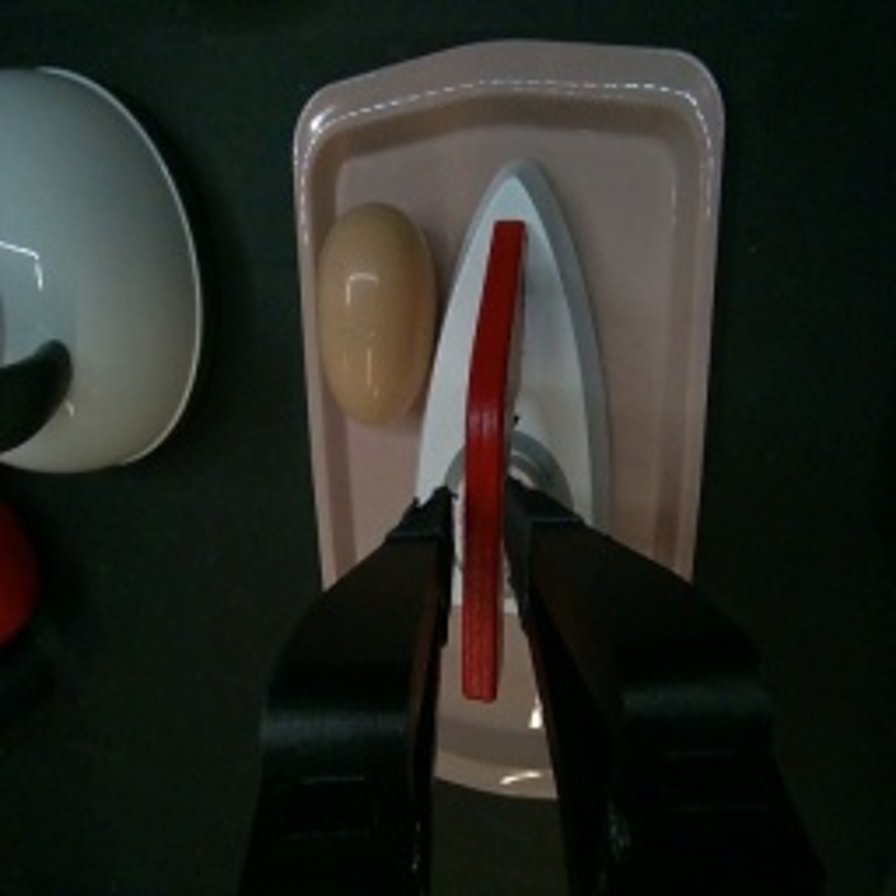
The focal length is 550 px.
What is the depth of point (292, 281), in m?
0.24
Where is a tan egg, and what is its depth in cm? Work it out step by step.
Location: (365, 302)
Edge pixels: (320, 315), (435, 315)
Size in pixels = 435 - 320 = 115 px
Actual size: about 4.3 cm
Distance from the camera = focal length * actual size / size in pixels = 550 * 4.3 / 115 = 20.6 cm
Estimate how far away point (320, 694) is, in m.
0.07
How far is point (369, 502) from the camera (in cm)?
24.7
